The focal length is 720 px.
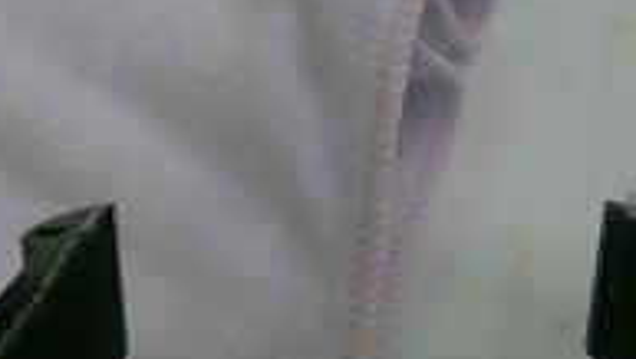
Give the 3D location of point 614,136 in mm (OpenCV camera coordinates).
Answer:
(60, -8, 150)

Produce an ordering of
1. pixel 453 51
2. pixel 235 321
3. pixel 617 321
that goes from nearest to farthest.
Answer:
pixel 617 321 → pixel 235 321 → pixel 453 51

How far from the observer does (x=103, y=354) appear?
0.09m

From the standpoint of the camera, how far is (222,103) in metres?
0.17

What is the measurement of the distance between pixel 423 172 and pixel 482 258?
0.02 m

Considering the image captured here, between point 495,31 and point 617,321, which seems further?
point 495,31

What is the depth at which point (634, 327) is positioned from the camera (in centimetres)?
8.9

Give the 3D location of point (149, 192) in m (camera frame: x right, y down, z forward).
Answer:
(-0.037, 0.003, 0.156)

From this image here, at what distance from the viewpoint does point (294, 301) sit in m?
0.14

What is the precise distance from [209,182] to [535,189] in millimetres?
68

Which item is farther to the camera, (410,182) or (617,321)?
(410,182)

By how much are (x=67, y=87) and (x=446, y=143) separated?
0.309ft

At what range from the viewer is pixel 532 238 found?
5.47 inches

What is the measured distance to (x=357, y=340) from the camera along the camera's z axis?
13.1 centimetres

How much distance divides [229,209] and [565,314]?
0.07 meters

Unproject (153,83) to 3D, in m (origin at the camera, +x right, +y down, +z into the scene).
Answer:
(-0.040, -0.023, 0.174)

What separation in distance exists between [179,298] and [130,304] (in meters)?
0.01

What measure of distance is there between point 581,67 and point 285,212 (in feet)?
0.24

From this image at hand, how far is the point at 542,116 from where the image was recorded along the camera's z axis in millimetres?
155

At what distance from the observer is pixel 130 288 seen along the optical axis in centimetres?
14.3

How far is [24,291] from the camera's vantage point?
0.08 meters

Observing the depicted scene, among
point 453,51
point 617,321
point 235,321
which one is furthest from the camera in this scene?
point 453,51

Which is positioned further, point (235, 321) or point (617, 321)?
point (235, 321)
